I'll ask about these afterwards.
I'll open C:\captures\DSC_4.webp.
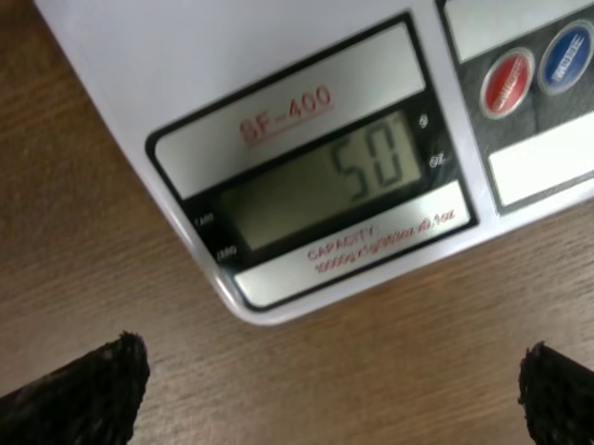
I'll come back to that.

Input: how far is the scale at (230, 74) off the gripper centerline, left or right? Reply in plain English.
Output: The off-center distance of the scale at (230, 74) from the gripper centerline is 2.4 cm to the left.
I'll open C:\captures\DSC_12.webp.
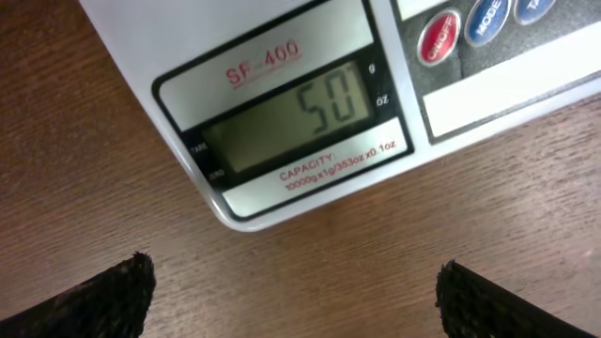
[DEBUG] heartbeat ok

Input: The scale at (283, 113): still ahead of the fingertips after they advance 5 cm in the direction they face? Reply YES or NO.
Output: NO.
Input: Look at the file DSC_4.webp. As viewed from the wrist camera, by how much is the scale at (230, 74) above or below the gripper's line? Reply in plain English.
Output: In the end effector frame, the vertical misalignment between the approach axis and the scale at (230, 74) is 6.3 cm up.
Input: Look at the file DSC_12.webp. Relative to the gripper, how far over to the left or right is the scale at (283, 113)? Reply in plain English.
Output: The left/right displacement of the scale at (283, 113) relative to the tool tip is 0.5 cm to the left.
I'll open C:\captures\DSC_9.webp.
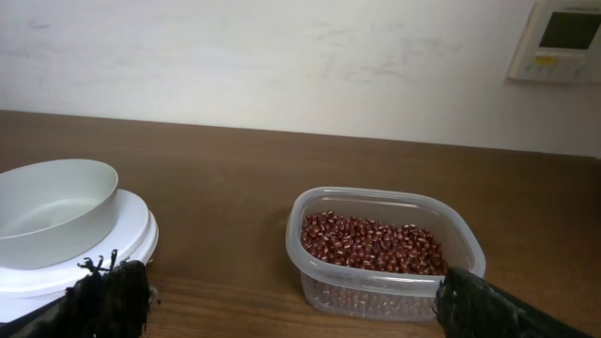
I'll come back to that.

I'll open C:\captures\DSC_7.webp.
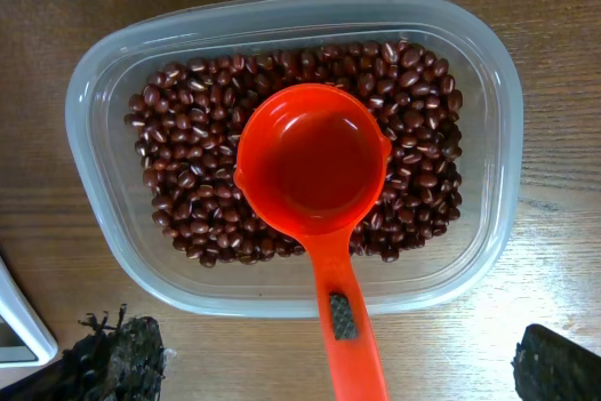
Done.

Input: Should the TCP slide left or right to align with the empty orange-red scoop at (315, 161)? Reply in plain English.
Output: Horizontally, the empty orange-red scoop at (315, 161) is offset from the gripper to the left.
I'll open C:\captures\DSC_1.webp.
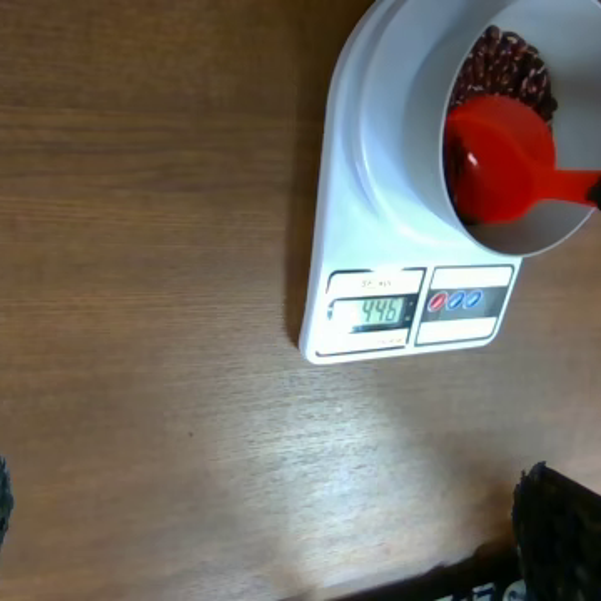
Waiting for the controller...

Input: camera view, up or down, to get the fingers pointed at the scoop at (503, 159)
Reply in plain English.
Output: To point straight at the scoop at (503, 159), the robot's hand shifts in its camera picture up.
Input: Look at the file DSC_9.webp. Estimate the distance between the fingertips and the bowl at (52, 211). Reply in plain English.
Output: The bowl at (52, 211) sits 33.1 cm from the gripper's fingertips.
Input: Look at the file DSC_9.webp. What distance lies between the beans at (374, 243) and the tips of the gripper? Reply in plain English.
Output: The straight-line distance between the gripper tips and the beans at (374, 243) is 20.3 cm.
